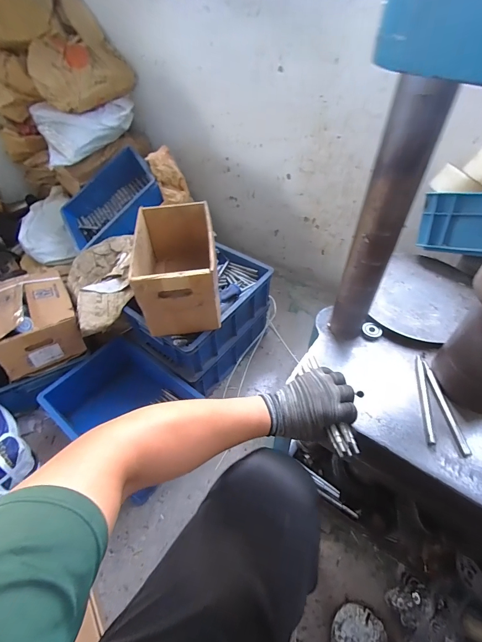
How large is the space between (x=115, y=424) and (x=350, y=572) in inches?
28.00

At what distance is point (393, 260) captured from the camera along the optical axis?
74.3 centimetres

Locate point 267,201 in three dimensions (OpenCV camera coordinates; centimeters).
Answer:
(10.5, -47.8, 128.7)

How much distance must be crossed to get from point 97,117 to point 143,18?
0.35m

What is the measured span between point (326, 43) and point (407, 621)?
1368 millimetres

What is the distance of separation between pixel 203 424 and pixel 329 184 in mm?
977

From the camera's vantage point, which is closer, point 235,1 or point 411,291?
point 411,291

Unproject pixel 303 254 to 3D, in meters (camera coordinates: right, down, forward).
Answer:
(0.256, -0.272, 1.326)

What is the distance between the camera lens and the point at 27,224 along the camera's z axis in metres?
1.33

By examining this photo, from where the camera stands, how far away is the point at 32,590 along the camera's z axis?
0.21 meters

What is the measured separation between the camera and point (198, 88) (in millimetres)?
1119

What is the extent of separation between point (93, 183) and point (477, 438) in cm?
148.3

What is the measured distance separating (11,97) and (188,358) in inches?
52.02

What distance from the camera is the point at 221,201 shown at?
140.4 cm

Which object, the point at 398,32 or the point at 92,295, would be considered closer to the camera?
the point at 398,32

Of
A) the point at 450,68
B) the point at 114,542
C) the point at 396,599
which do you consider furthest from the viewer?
the point at 114,542

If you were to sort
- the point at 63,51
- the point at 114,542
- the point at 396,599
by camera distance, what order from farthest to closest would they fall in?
the point at 63,51, the point at 114,542, the point at 396,599

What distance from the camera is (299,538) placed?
0.39 m

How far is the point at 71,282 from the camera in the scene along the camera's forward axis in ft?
3.42

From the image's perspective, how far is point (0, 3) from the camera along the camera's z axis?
1.10 metres

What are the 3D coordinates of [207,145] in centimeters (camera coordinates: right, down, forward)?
(-13.3, -68.8, 126.4)

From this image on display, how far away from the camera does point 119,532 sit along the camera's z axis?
2.635 ft

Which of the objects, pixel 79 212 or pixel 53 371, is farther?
pixel 79 212
